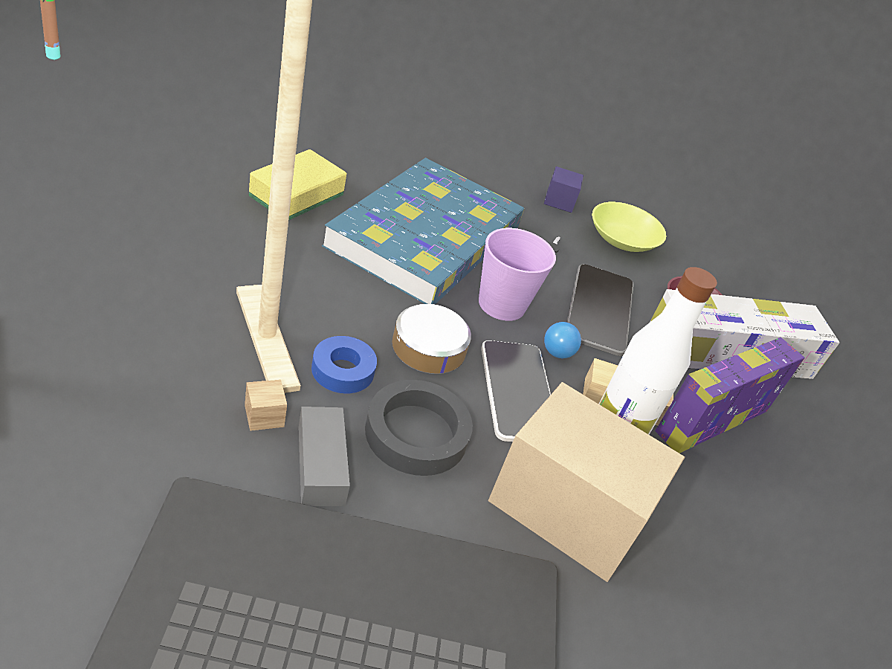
Of the two, the point at 701,373 and the sponge at 307,185, the farther is the sponge at 307,185.
The z-distance from the camera to the block at 563,189 is 1190 mm.
The distance between the lens and the point at 56,73 is 1185 mm.
